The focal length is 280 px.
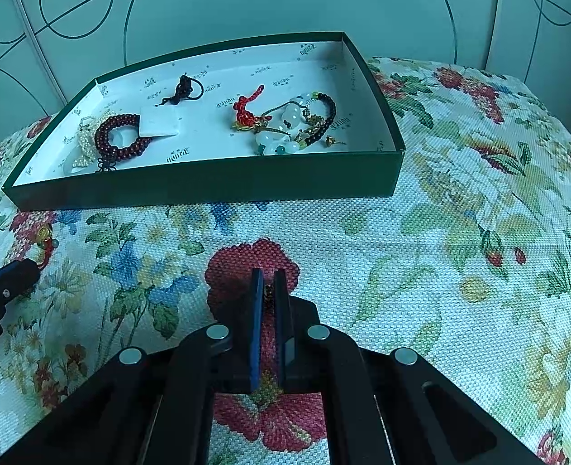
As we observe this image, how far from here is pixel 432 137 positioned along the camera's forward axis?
0.613 feet

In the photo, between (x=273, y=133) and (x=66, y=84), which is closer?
(x=273, y=133)

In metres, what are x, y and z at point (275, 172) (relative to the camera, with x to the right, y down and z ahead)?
(-0.005, -0.031, 0.142)

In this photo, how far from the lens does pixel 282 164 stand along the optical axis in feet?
0.448

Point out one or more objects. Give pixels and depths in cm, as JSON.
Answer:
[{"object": "white square card", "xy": [159, 121], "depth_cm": 21.4}]

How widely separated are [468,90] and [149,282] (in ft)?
1.136

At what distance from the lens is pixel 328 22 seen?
27.8 cm

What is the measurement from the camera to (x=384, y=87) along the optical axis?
232 millimetres

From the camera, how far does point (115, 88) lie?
28.6cm

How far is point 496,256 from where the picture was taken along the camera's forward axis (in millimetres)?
127

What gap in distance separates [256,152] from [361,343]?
0.456 feet

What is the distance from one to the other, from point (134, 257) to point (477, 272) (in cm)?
19.6

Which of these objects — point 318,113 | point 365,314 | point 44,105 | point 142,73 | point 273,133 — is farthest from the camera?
point 44,105

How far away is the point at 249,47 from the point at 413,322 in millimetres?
301

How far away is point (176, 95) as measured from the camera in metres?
0.240

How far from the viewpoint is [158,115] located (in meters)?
0.219

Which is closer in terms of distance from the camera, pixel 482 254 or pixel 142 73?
pixel 482 254

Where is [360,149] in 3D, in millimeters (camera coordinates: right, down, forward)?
(52, -55, 180)
